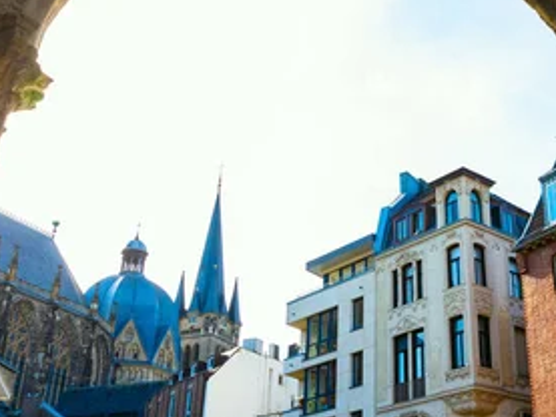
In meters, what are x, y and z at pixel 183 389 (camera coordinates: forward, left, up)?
(47.15, 4.91, -9.75)

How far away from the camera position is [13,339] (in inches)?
2727

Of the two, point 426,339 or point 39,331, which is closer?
point 426,339

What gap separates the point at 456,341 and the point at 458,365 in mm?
825

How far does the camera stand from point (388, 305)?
30272mm

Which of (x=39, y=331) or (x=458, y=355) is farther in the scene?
(x=39, y=331)

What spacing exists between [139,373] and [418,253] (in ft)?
187

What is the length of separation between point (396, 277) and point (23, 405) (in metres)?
41.9

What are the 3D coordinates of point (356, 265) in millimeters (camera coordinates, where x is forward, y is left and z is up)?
(33590, -3160, -2282)

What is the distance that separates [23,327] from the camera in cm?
7024

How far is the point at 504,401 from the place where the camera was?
26.2 metres

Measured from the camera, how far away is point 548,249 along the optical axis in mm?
22474

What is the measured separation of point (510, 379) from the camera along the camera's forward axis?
26.7 metres

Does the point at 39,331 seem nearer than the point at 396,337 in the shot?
No

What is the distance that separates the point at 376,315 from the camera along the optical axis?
30.6m

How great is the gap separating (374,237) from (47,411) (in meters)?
38.4

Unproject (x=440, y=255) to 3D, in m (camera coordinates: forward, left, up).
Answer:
(28.45, -5.58, -1.63)

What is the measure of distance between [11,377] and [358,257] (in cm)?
1426

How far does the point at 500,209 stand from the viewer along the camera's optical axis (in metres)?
29.8

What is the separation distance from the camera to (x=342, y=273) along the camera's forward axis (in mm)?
34353

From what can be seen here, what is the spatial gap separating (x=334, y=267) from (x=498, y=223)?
7.96m
